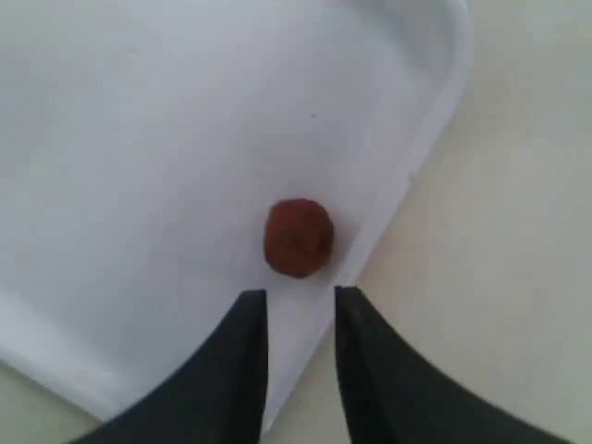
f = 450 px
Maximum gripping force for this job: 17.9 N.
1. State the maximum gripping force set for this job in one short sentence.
The maximum gripping force is 17.9 N.
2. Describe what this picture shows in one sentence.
A small, dark reddish-brown, rounded object lies in a white tray on a pale surface, with two dark gripper fingers reaching in from the bottom edge.
3. What's the distance from my viewpoint to point <330, 269>? Tell me briefly.
Its depth is about 167 mm.
4. distance camera point <85, 100>
Tell me briefly.
Estimated at 166 mm.
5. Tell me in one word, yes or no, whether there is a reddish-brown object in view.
Yes
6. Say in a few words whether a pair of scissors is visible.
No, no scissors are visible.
